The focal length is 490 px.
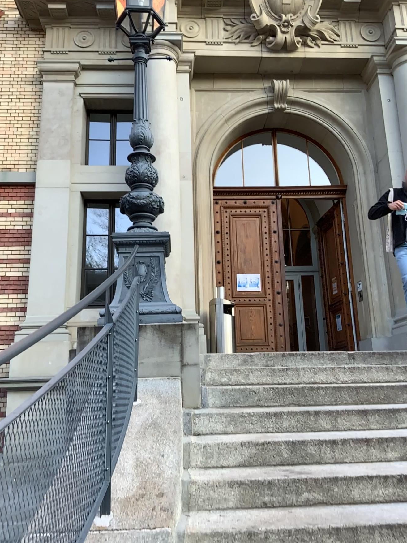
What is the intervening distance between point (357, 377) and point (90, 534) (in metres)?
2.42

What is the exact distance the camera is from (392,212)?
187 inches

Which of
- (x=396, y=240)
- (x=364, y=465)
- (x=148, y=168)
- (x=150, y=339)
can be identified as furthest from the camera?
(x=396, y=240)

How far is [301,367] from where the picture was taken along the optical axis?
3.86 meters

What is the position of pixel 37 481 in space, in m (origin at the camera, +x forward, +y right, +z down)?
(1.48, -0.49, 0.62)

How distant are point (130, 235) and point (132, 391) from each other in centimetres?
171

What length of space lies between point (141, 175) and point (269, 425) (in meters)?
2.27

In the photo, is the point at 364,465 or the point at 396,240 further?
the point at 396,240

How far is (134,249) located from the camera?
389 centimetres

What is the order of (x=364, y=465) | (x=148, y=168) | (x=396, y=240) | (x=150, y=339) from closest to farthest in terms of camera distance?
(x=364, y=465) < (x=150, y=339) < (x=148, y=168) < (x=396, y=240)

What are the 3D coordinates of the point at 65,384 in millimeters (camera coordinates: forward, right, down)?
(1718, -479, 389)

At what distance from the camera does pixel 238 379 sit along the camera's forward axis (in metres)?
3.63

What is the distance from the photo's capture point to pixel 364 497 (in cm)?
240

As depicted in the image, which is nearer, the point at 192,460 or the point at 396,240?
the point at 192,460

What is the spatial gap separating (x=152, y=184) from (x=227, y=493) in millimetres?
2602

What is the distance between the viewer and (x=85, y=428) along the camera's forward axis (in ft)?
6.17

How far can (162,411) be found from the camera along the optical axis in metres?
3.01

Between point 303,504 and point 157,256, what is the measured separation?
2204mm

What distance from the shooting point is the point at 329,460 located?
269cm

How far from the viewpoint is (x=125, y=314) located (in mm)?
2401

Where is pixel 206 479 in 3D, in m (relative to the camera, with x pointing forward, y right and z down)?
(2.49, 0.01, 1.04)

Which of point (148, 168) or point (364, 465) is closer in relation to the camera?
point (364, 465)

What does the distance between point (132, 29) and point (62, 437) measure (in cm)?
405
